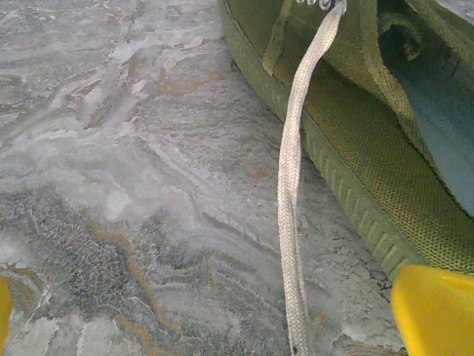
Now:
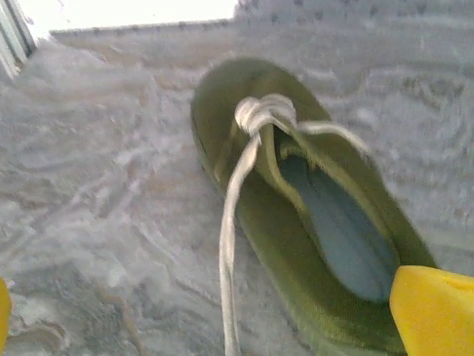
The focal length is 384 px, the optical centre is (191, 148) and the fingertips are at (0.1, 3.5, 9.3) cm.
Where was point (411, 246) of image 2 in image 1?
out of view
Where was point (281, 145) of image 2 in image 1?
[381, 15]
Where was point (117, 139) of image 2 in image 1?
[113, 30]
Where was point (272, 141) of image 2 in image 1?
[372, 6]
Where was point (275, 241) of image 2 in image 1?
[370, 157]
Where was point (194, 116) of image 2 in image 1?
out of view
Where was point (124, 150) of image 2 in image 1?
[122, 43]
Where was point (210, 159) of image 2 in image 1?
[255, 46]
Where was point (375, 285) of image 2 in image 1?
out of view
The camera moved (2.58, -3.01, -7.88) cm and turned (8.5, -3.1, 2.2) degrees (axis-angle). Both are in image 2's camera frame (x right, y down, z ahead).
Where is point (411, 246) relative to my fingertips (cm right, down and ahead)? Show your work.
Match in image 1: out of view, so can't triangulate
Estimated depth ≈ 18.4 cm
Right of the camera ≈ 10.7 cm
Down from the camera ≈ 4.8 cm
From the fingertips = (right, down, depth) - fingertips = (10.7, 4.8, 18.4) - (0.1, 3.5, 9.3) = (10.6, 1.3, 9.1) cm
Would the fingertips close on that exact spot? no
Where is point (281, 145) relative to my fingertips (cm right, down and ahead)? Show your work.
Match in image 1: (381, 15)
Lens distortion: small
Corrected for the turn = (381, 15) rotated by (-8.5, 3.1, -2.2) degrees = (395, 66)
Disparity in x = 395 - 281 = 114 px
Pixels from centre = 395 - 191 = 204 px
Depth = (focal length * move right - pixels from centre * move ahead) / disparity = (384 * 2.58 - 204 * (-7.88)) / 114 = (990.72 - (-1607.52)) / 114 = 2598.24 / 114 = 22.8 cm
Right of the camera = (x - centre x) * depth / focal length = (281 - 191) * 22.8 / 384 = 5.3 cm
Down from the camera = (y - centre y) * depth / focal length = (145 - 148) * 22.8 / 384 = -0.2 cm
From the fingertips = (right, down, depth) - fingertips = (5.3, -0.2, 22.8) - (0.1, 3.5, 9.3) = (5.2, -3.7, 13.5) cm
Would the fingertips close on that exact spot? no
